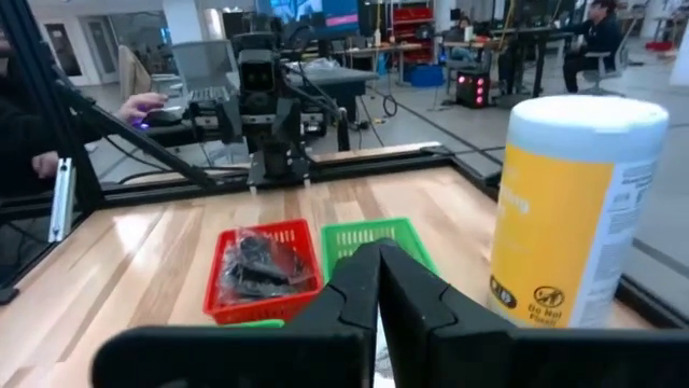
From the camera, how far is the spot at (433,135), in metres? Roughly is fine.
Around 3.8 m
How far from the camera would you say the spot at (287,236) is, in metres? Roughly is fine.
Around 0.5 m
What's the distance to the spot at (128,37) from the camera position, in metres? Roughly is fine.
Around 4.4 m
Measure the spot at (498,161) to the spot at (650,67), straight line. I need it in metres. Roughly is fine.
Around 3.6 m
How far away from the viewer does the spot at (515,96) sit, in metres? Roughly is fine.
Around 4.7 m
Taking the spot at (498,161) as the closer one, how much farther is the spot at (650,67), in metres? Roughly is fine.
Around 1.7 m
